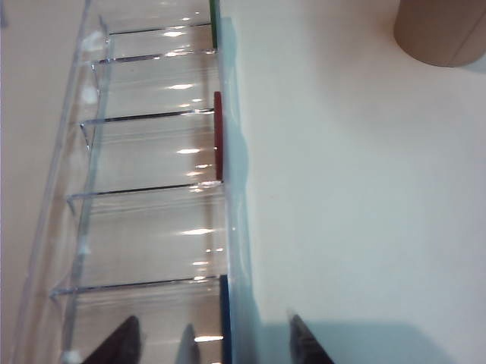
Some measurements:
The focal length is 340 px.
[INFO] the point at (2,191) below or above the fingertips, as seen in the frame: above
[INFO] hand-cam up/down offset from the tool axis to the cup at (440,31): up: 5 centimeters
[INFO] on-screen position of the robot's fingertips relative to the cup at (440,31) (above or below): below
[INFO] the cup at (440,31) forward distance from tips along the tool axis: 13 centimeters
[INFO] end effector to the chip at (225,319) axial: 3 centimeters
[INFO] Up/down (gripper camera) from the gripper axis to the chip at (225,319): down
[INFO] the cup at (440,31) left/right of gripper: right
